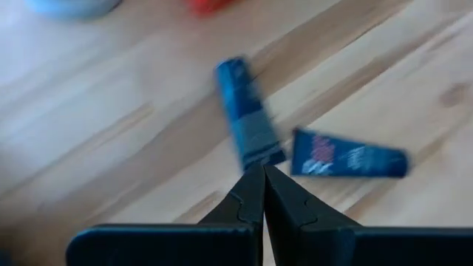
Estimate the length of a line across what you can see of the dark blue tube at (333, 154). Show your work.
Actual size ~ 11.3 cm
Edge pixels: (292, 151), (408, 160)
Size in pixels = sqrt((408 - 292)**2 + (160 - 151)**2) = 116 px
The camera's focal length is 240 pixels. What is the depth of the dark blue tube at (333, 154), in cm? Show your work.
Distance = focal length * actual size / size in pixels = 240 * 11.3 / 116 = 23.4 cm
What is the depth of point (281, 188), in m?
0.078
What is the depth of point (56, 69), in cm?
20.7
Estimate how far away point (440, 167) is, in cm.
26.4
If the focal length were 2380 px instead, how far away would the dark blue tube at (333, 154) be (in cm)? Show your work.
Distance = focal length * actual size / size in pixels = 2380 * 11.3 / 116 = 231.8 cm
